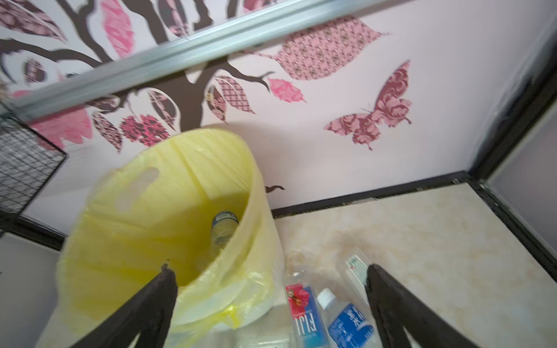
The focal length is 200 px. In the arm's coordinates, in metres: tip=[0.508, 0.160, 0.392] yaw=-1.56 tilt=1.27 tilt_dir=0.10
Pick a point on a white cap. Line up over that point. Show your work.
White cap: at (325, 297)
Spot straight below the gripper: below the picture
Offset right in the picture ≈ 0.020 m
Offset up in the picture ≈ 0.062 m
Picture right, in the arm's axes = (cos(yaw), sin(yaw)) = (cos(-1.56), sin(-1.56)) = (0.011, -1.000)
Picture up, in the arm's axes = (-sin(yaw), cos(yaw)) = (1.000, 0.011)
Move = offset right * picture right + offset up * picture up = 0.020 * (0.011, -1.000) + 0.062 * (1.000, 0.011) = (0.062, -0.019) m
Goal = tip + move = (0.508, 0.160) + (0.062, -0.019) = (0.570, 0.141) m
Length of the move = sqrt(0.062^2 + (-0.019)^2) = 0.065 m
Lined up before the move (within 0.02 m)? 0.065 >= 0.02, so no
